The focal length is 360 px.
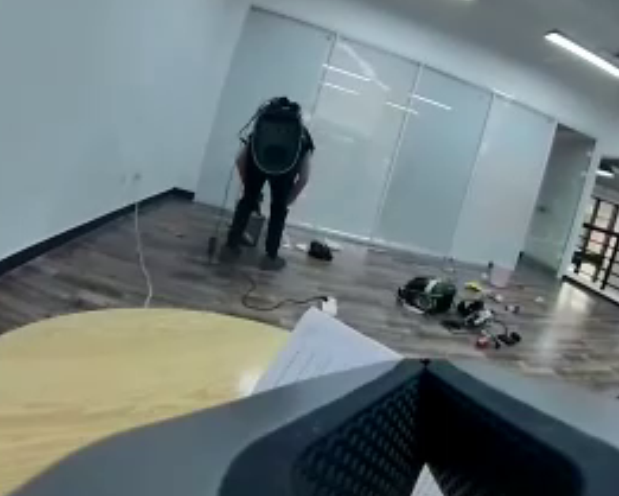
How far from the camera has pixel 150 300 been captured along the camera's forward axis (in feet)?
6.751

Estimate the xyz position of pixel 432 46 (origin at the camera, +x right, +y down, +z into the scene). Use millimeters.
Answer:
(1429, -2523, 3831)

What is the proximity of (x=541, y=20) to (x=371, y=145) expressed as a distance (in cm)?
297.5

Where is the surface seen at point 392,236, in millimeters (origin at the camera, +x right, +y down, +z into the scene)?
(1044, -141, 4514)

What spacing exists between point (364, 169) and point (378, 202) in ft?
1.502

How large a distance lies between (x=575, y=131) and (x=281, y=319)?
194.35 inches

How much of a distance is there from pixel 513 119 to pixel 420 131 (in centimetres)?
138.4

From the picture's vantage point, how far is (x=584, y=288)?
418.3 centimetres

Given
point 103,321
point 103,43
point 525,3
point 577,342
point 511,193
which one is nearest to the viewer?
point 103,321

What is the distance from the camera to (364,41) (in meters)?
3.834

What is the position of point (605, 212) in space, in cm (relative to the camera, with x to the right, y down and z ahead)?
(465.1, -44.8, 439.9)

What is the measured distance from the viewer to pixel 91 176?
247.0 cm

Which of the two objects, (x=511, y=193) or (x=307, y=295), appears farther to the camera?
(x=511, y=193)

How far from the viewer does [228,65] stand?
3.933 meters

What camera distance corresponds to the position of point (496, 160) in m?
4.238

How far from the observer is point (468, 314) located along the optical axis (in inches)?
102.55

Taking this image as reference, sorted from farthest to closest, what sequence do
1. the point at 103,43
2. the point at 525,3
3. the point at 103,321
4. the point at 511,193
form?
the point at 511,193 → the point at 525,3 → the point at 103,43 → the point at 103,321

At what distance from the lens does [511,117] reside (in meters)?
4.077

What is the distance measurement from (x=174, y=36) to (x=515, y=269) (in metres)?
5.065

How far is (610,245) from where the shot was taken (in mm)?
4175

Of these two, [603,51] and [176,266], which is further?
[603,51]

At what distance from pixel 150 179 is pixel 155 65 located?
3.693 ft

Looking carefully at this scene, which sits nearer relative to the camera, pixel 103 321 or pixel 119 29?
pixel 103 321
